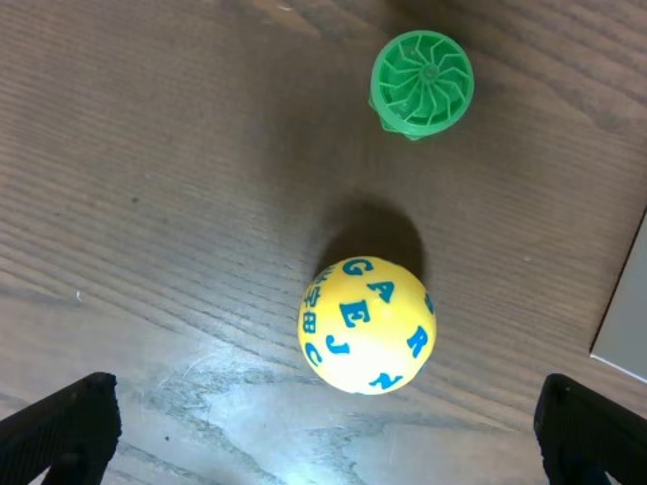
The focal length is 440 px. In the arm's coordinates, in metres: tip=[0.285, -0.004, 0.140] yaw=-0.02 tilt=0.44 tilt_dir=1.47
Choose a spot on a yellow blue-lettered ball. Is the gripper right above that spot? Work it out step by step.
Yellow blue-lettered ball: pixel (367, 310)
Spot straight below the gripper: (310, 314)
Error right in the image ≈ 0.024 m
Error up in the image ≈ 0.004 m
Image right, in the arm's axes = (cos(yaw), sin(yaw)) = (cos(-0.02), sin(-0.02)) = (1.000, -0.020)
Image up, in the arm's axes = (-sin(yaw), cos(yaw)) = (0.020, 1.000)
Move = error right × image right + error up × image up = 0.024 × (1.000, -0.020) + 0.004 × (0.020, 1.000) = (0.024, 0.004) m
Target = tip + move = (0.285, -0.004) + (0.024, 0.004) = (0.309, 0.000) m
Length of the move = √(0.024² + 0.004²) = 0.024 m
Lined up (within 0.02 m)? 0.024 ≥ 0.02, so no
